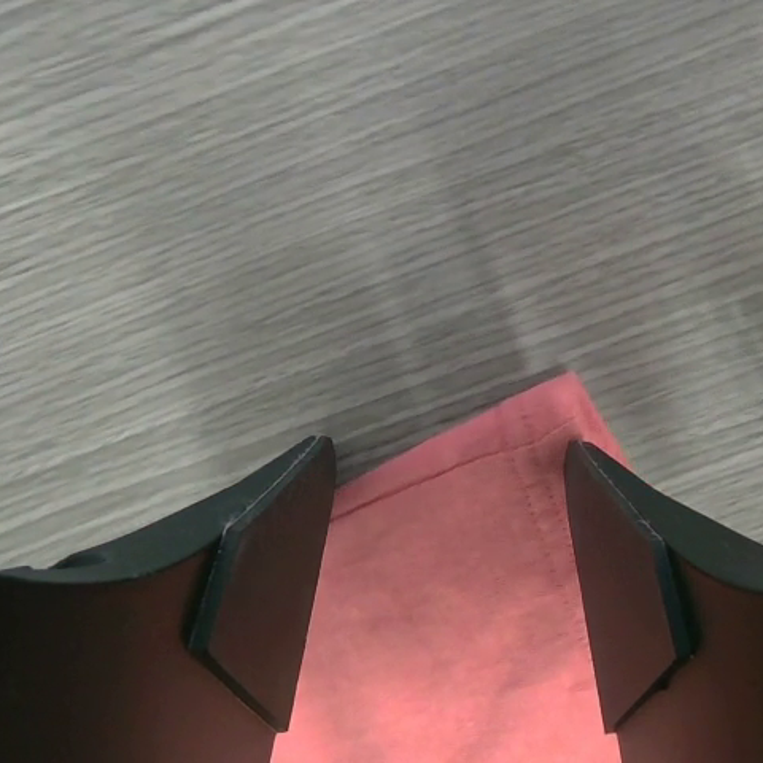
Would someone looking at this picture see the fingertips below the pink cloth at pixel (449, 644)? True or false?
false
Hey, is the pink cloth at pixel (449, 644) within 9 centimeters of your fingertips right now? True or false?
true
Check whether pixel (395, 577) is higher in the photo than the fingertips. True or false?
false
